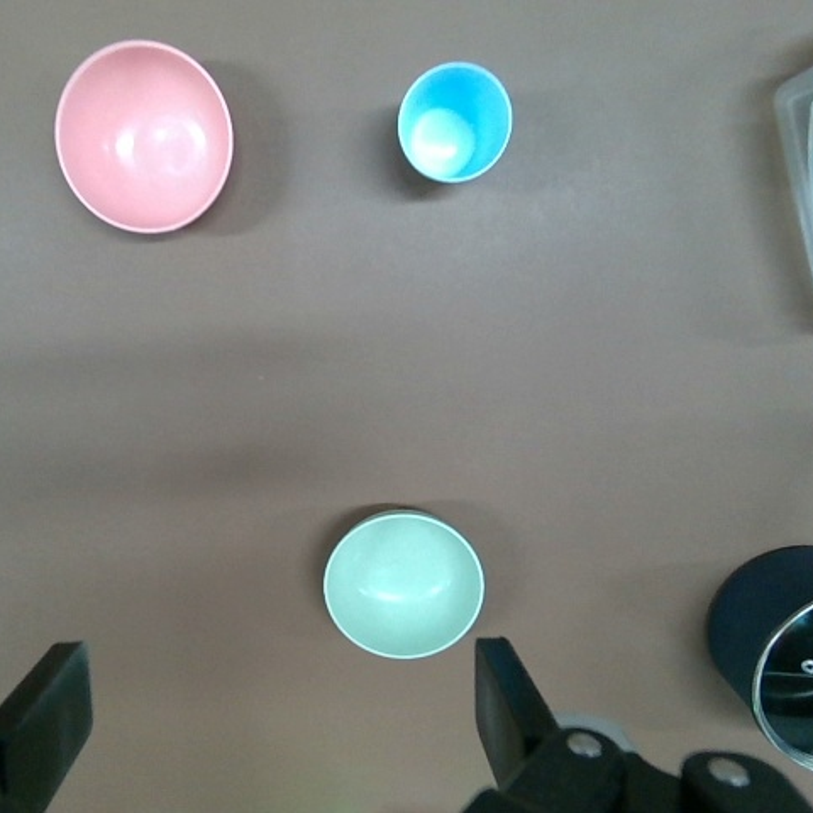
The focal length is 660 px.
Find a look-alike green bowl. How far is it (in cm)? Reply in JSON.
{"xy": [403, 585], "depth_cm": 60.7}
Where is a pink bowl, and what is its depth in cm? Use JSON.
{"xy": [146, 138], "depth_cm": 52.7}
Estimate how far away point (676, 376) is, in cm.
55.0
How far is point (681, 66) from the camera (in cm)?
49.6
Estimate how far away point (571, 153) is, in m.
0.516
